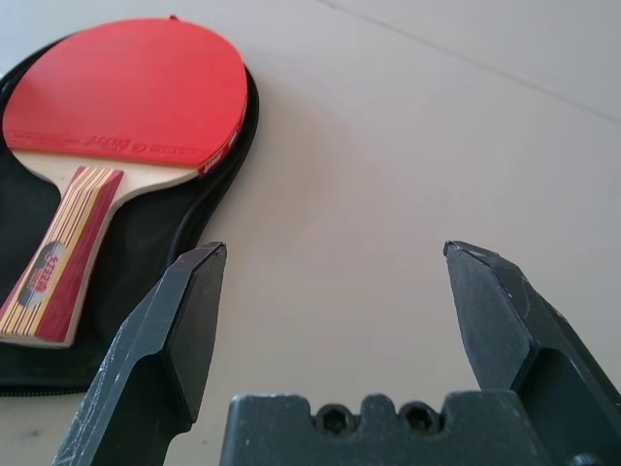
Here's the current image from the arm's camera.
Relative to the spot at <481, 329>, the spot at <108, 217> is further back by 11.7 cm.
The scene depth at the spot at <557, 341> is 7.7 cm.
Relative to the camera, the spot at <485, 277> sits at a depth of 9.9 cm.
The 3D distance between the spot at <538, 330> and the spot at <489, 335> comes to 1.6 cm.
In this image, the depth of the spot at <538, 330> is roughly 7.9 cm.
